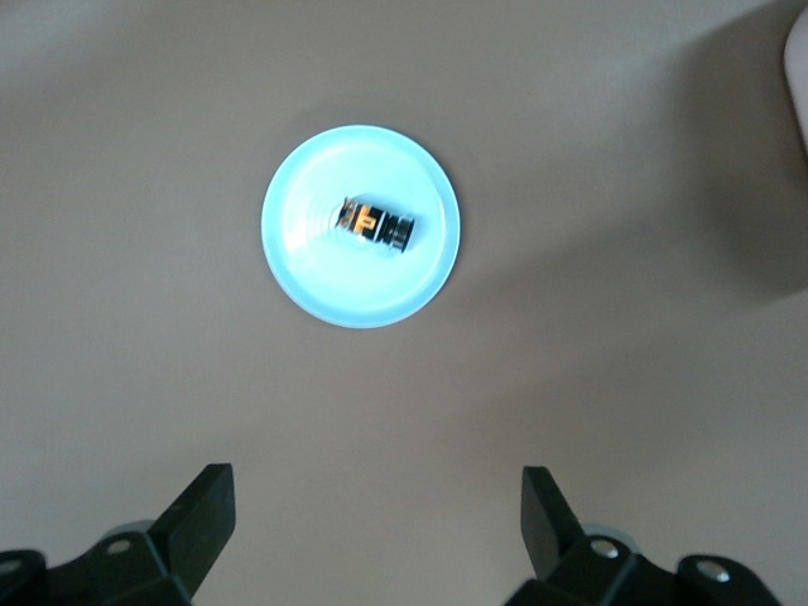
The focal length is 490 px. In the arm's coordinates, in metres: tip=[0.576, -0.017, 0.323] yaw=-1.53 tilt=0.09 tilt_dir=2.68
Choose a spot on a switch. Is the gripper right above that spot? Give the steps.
Switch: pixel (375, 226)
Spot straight below the gripper: (411, 317)
Error right in the image ≈ -0.028 m
Error up in the image ≈ 0.090 m
Image right, in the arm's axes = (cos(yaw), sin(yaw)) = (cos(-1.53), sin(-1.53)) = (0.041, -0.999)
Image up, in the arm's axes = (-sin(yaw), cos(yaw)) = (0.999, 0.041)
Move = error right · image right + error up · image up = -0.028 · (0.041, -0.999) + 0.090 · (0.999, 0.041) = (0.089, 0.032) m
New position = tip + move = (0.576, -0.017) + (0.089, 0.032) = (0.665, 0.015) m
Distance to move = √(0.089² + 0.032²) = 0.095 m
Lined up (within 0.02 m)? 0.095 ≥ 0.02, so no
